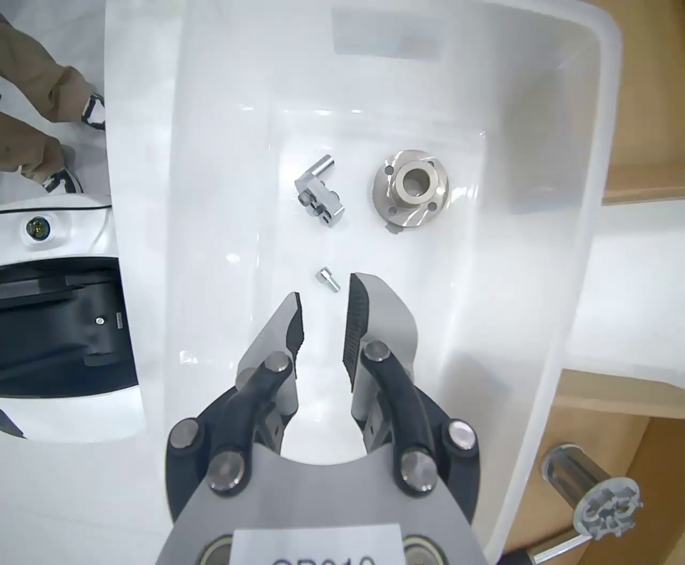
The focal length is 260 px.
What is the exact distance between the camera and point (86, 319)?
1.777 feet

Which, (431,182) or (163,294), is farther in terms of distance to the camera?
(163,294)

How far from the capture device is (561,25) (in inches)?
3.87

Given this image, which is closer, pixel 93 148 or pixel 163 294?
pixel 163 294

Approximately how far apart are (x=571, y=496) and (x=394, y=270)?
0.223 meters

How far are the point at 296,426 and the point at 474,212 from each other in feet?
0.798

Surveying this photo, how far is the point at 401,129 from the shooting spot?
20.0 centimetres

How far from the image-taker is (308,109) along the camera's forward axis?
0.658 feet

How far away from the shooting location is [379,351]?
84 millimetres

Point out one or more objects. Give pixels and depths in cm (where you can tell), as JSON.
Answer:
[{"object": "clear bin", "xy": [583, 214]}, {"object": "flange", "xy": [410, 189], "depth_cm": 19.4}, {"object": "bolt", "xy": [327, 280], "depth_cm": 21.5}, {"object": "bracket", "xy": [319, 194], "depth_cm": 19.6}]

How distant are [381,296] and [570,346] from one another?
0.224 metres

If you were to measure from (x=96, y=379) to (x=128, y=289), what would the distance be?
19.50 inches

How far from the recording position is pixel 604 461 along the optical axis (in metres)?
0.217

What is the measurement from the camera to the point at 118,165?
210 millimetres

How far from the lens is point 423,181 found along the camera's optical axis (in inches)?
7.40

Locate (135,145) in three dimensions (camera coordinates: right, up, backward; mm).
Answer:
(-168, 114, -208)

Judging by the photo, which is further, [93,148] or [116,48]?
[93,148]

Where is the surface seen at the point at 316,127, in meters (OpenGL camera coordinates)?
(-0.014, 0.123, -0.203)
